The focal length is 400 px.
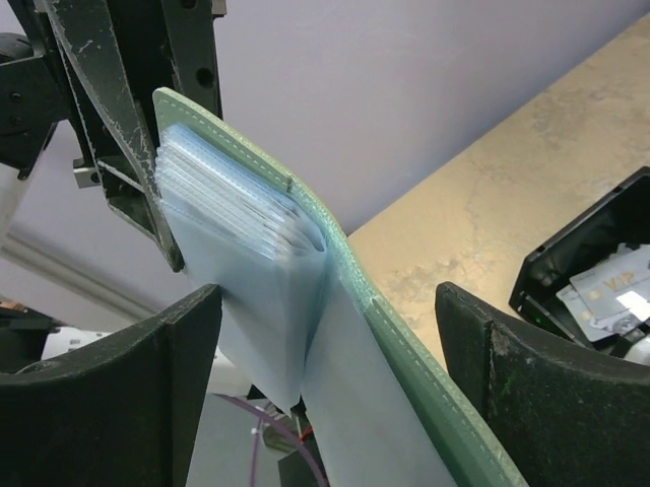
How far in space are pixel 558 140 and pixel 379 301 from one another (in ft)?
1.88

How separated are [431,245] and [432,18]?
0.32 metres

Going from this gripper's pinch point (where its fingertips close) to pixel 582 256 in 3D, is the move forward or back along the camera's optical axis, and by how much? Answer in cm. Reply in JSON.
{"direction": "forward", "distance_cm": 26.3}

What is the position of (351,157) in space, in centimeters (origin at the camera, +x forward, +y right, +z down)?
(65.7, 3.3, -15.0)

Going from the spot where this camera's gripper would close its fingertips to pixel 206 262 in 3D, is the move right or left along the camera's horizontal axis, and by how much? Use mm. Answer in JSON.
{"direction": "left", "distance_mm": 42}

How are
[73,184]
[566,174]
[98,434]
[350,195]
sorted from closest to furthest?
[98,434], [566,174], [73,184], [350,195]

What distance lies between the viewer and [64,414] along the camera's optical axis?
0.205ft

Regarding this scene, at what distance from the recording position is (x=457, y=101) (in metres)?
0.63

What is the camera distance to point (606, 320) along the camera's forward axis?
0.38 metres

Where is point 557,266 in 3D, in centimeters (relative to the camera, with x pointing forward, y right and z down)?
(40.9, 23.3, 1.8)

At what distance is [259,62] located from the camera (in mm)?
541

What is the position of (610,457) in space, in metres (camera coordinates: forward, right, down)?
(0.061, 0.043, 0.032)

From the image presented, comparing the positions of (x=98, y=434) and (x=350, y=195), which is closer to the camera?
(x=98, y=434)

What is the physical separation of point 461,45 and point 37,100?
1.811 ft

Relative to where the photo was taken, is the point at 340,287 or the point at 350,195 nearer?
the point at 340,287

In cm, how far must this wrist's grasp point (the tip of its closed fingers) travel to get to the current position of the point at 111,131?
10.8

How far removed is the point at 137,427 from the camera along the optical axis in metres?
0.09

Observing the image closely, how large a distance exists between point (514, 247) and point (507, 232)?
0.084 feet

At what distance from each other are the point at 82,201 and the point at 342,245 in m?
0.62

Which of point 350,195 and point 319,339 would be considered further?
point 350,195

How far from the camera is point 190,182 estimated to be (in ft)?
0.40

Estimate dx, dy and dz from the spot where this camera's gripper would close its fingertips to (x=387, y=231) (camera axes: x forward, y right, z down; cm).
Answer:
(50.5, 9.2, -4.4)

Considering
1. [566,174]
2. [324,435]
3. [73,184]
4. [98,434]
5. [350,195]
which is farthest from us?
[350,195]

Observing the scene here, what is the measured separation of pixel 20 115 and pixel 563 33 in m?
0.70

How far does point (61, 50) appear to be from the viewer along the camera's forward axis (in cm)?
16.8

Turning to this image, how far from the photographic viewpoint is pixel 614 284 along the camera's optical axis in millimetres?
391

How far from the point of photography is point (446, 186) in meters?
0.63
